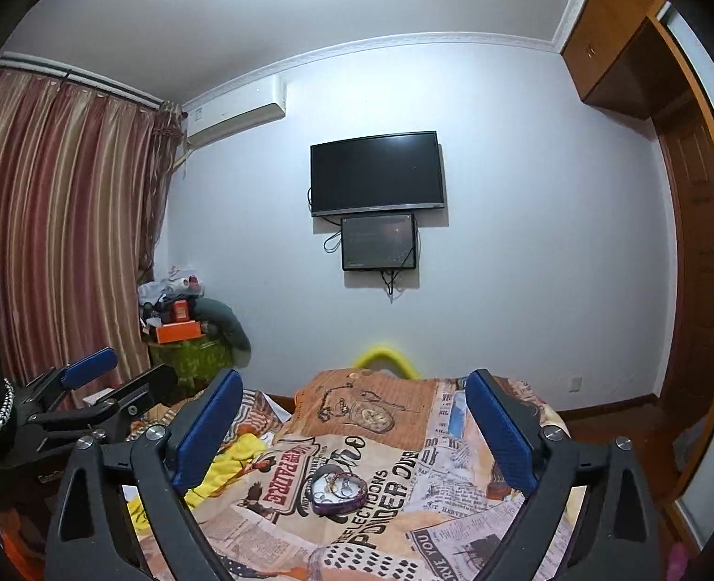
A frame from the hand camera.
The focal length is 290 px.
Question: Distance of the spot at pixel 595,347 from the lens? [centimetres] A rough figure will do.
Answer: The spot at pixel 595,347 lies at roughly 128 centimetres from the camera.

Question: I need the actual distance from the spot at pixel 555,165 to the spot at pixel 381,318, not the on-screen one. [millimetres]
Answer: The actual distance between the spot at pixel 555,165 and the spot at pixel 381,318 is close to 1398 millimetres.

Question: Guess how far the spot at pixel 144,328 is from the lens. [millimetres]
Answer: The estimated depth of the spot at pixel 144,328 from the camera is 1476 millimetres.

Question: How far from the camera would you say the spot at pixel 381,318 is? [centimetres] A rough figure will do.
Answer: From the viewpoint of this photo, the spot at pixel 381,318 is 161 centimetres away.

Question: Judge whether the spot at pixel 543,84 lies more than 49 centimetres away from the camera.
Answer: Yes

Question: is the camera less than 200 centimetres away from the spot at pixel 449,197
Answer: Yes

